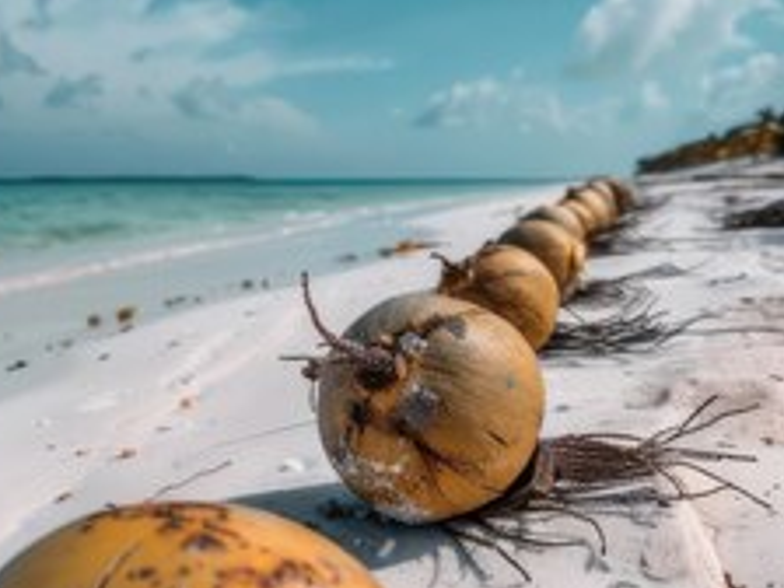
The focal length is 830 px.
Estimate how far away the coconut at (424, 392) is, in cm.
71.1
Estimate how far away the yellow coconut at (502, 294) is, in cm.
122.0
